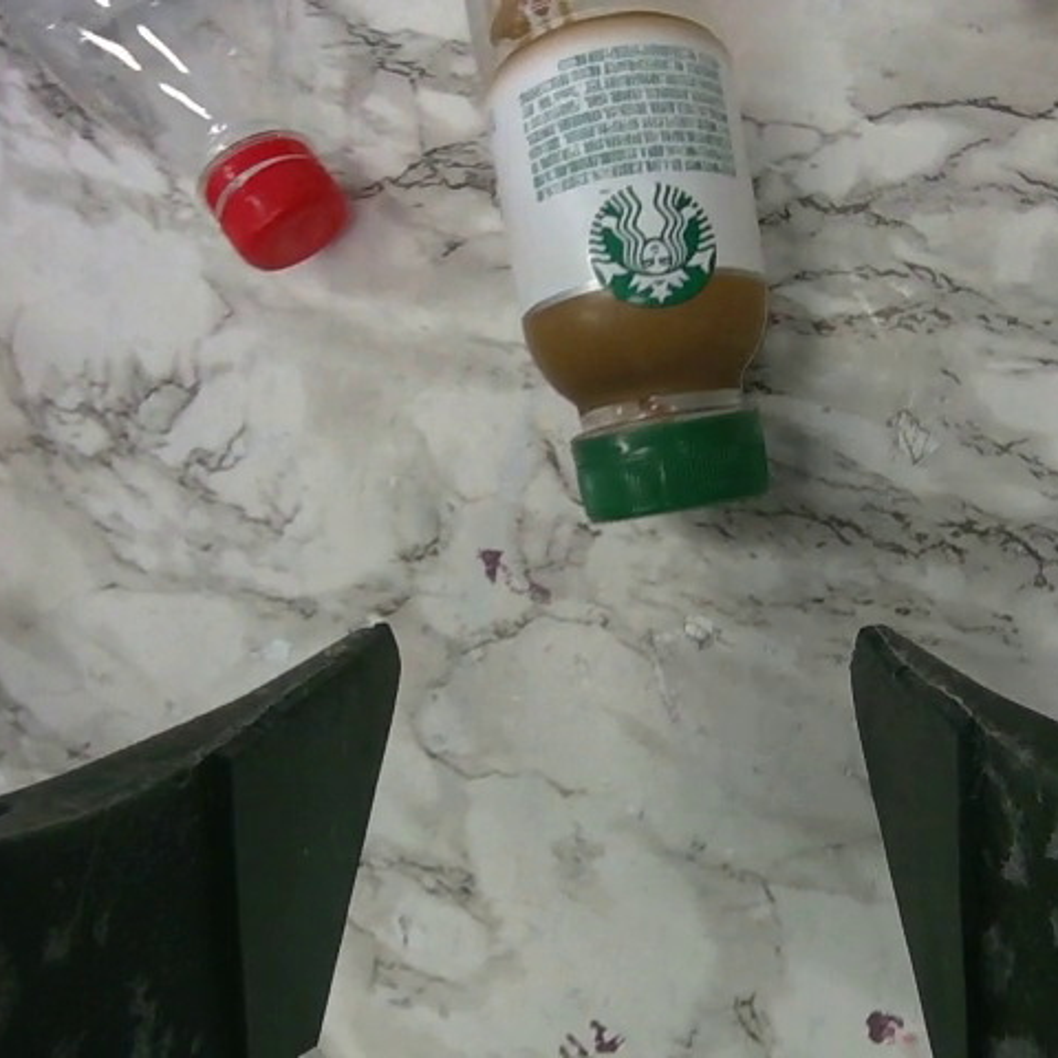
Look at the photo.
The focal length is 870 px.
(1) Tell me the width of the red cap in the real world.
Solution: 3.0 cm.
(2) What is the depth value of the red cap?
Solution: 21.4 cm.
